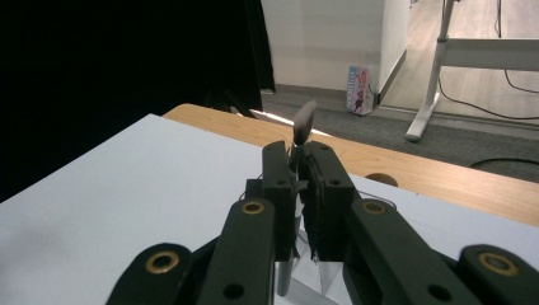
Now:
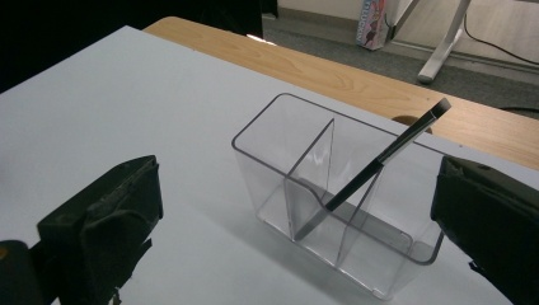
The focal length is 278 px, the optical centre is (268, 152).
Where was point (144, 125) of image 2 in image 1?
[167, 193]
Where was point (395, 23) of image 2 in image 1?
[379, 91]
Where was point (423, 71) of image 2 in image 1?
[410, 131]
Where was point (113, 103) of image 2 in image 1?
[142, 177]
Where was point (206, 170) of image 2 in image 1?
[219, 226]
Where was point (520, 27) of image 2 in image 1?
[490, 88]
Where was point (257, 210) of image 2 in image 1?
hidden
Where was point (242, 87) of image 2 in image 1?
[245, 158]
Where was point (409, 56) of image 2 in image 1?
[396, 118]
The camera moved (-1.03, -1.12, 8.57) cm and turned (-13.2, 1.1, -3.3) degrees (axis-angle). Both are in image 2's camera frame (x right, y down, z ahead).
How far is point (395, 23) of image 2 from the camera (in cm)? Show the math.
In image 1: (379, 91)
Lens distortion: small
Corrected for the turn = (379, 91) rotated by (13.2, -1.1, 3.3) degrees = (387, 27)
Disparity in x = 387 - 395 = -8 px, too small to triangulate
Depth ~ 154.3 cm
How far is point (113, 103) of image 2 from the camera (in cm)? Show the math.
In image 1: (142, 177)
Lens distortion: small
Corrected for the turn = (142, 177) rotated by (13.2, -1.1, 3.3) degrees = (135, 105)
Disparity in x = 135 - 113 = 22 px
Pixels from centre = 135 - 268 = -133 px
Depth = (focal length * move right - pixels from centre * move ahead) / disparity = (278 * (-1.03) - (-133) * 8.57) / 22 = (-286.34 - (-1139.81)) / 22 = 853.47 / 22 = 38.8 cm
